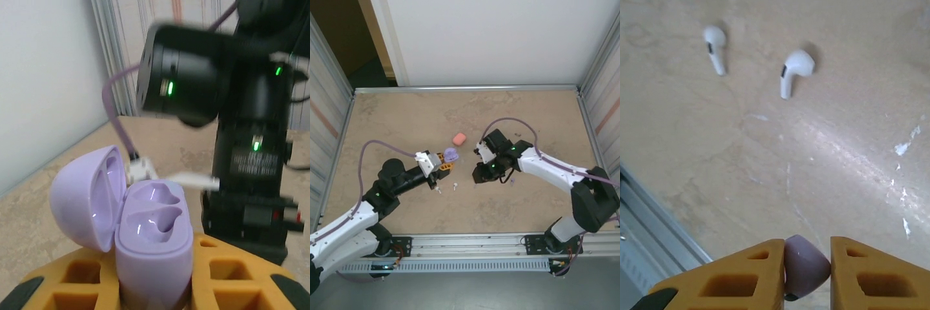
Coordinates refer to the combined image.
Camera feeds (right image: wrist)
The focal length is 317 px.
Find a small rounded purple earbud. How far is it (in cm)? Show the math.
Position in the image: (806, 270)
Edges: (806, 239), (808, 293)
Span in the image = √((808 - 806)² + (293 - 239)²) = 54 px
True span ≈ 1.5 cm
Distance = focal length · true span / span in the image = 317 · 1.5 / 54 = 8.8 cm
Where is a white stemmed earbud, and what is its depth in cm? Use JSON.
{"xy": [715, 48], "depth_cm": 21.4}
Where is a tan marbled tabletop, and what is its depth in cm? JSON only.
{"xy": [929, 60], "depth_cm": 15.3}
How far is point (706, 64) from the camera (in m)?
0.236
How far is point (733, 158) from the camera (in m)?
0.239
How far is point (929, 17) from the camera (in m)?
0.150
